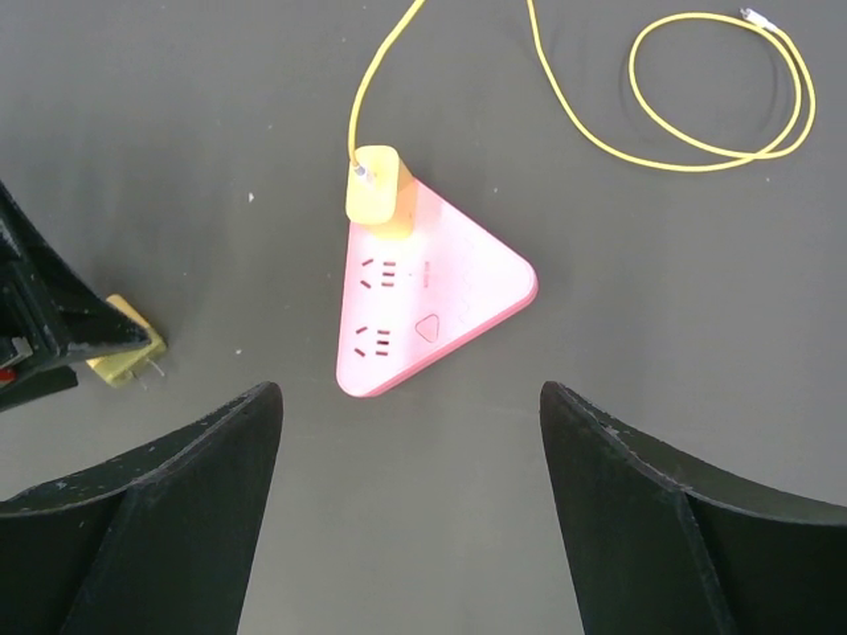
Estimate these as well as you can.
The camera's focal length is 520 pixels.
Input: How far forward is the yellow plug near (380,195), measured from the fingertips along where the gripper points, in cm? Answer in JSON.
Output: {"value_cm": 14.8}
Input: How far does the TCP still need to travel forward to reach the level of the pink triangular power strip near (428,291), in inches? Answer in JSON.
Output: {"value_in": 5.2}
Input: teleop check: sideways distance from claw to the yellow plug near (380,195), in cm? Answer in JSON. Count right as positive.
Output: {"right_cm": -1.9}
